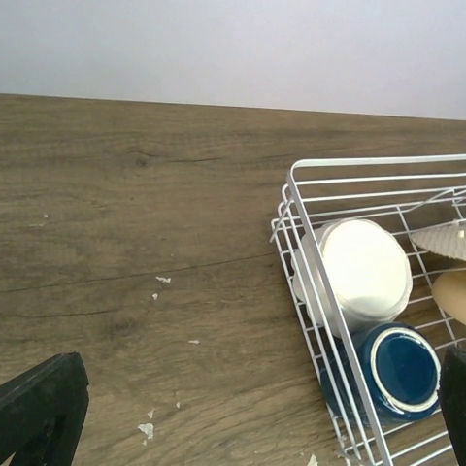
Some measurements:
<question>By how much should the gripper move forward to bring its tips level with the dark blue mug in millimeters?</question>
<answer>Roughly 181 millimeters</answer>
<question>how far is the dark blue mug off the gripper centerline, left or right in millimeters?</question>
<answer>120 millimeters to the right</answer>
